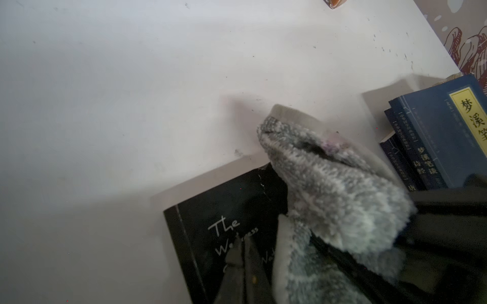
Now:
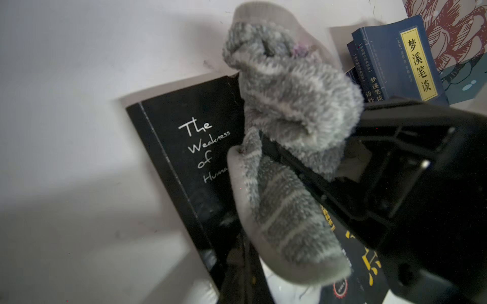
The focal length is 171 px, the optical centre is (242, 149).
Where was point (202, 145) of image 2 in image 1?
[229, 245]
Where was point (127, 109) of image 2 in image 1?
[164, 211]
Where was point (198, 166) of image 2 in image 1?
[224, 270]
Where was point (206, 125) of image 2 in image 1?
[234, 222]
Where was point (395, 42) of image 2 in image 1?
[444, 105]
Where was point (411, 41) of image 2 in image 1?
[465, 101]
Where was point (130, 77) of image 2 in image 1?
[169, 178]
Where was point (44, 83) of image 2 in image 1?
[101, 194]
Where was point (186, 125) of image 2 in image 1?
[215, 225]
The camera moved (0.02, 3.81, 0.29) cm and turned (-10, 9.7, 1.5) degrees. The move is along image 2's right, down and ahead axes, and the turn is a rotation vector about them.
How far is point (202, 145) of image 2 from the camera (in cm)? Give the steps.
Same point in image 1: (229, 245)
Lens distortion: small, but non-square pixels can throw off triangulation
Estimated depth ~ 10.2 cm
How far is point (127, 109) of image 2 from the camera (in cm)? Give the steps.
Same point in image 1: (164, 211)
Lens distortion: small
Corrected for the turn = (164, 211) rotated by (10, -9.7, -1.5) degrees = (132, 186)
Shift in y = 186 - 109 = 77 px
Pixels from centre = 186 - 149 = 37 px
Depth = (focal length * move down - pixels from centre * move ahead) / shift = (171 * 3.81 - 37 * 0.29) / 77 = (651.51 - 10.73) / 77 = 640.78 / 77 = 8.3 cm
